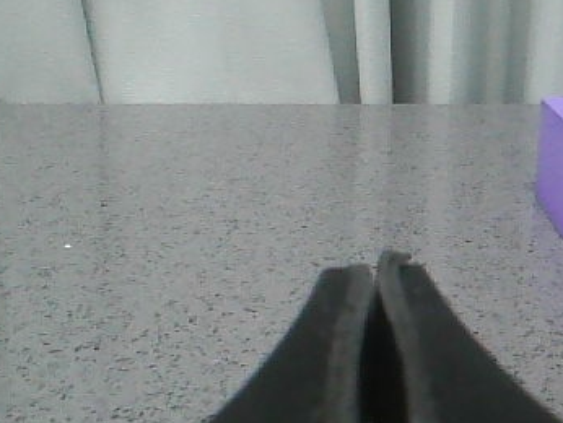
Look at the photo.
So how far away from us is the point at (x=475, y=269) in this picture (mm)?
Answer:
approx. 375 millimeters
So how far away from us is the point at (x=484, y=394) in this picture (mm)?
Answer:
approx. 80 millimeters
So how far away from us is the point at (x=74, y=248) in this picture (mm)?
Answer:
approx. 418 millimeters
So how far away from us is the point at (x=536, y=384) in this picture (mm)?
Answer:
approx. 290 millimeters
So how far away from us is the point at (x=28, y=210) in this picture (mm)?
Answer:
approx. 470 millimeters
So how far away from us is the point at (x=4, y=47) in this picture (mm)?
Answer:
approx. 671 millimeters
